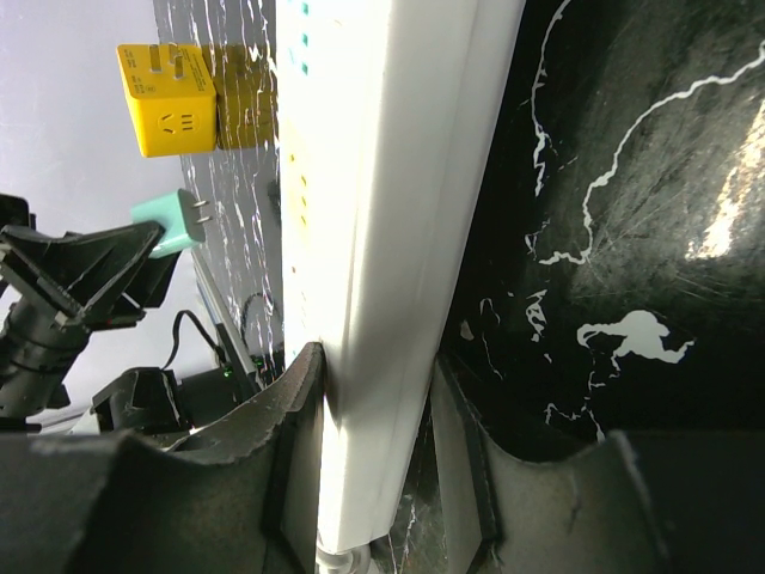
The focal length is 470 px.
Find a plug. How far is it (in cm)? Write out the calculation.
Location: (169, 86)
Endpoints: (127, 101), (215, 93)
Apparent size = √((215 − 127)² + (101 − 93)²) = 88 px
Real size ≈ 6.1 cm
Depth = focal length × real size ÷ apparent size = 470 × 6.1 ÷ 88 = 32.6 cm
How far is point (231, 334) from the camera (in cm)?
57.5
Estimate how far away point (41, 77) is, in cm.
56.3
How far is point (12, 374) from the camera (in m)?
0.36
